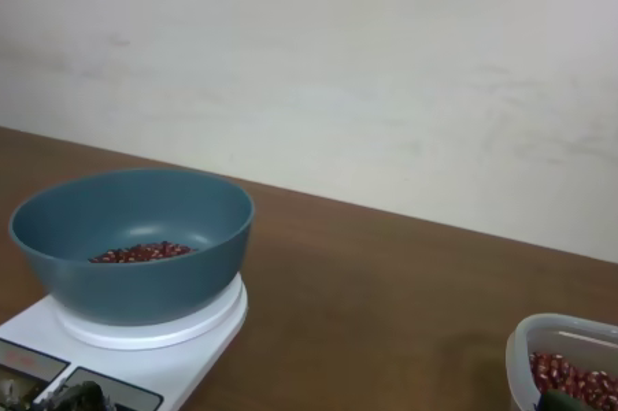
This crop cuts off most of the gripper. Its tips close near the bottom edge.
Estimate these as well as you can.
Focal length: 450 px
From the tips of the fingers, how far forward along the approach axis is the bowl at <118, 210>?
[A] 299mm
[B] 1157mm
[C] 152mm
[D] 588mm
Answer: A
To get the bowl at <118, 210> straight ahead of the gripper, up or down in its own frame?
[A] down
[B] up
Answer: A
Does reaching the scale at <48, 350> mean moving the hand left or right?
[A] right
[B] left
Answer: B
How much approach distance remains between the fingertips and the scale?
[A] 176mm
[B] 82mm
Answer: A
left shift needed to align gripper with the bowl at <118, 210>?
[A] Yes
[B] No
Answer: A
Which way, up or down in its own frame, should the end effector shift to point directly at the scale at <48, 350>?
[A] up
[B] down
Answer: B
